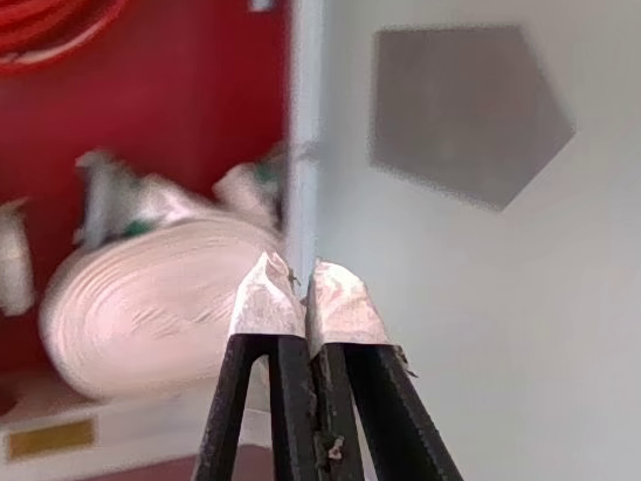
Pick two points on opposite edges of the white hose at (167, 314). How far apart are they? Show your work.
True size ≈ 17.5 cm
Opposite edges: (146, 233), (185, 384)
Size in the image = sqrt((185 - 146)^2 + (384 - 233)^2) = 156 px
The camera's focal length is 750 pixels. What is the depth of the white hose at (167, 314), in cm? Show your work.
Depth = focal length * true size / size in the image = 750 * 17.5 / 156 = 84.1 cm
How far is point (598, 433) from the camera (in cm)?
47.4
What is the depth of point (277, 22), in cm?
87.9
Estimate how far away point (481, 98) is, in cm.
53.7
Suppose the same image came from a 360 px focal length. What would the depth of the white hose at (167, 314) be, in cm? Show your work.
Depth = focal length * true size / size in the image = 360 * 17.5 / 156 = 40.4 cm
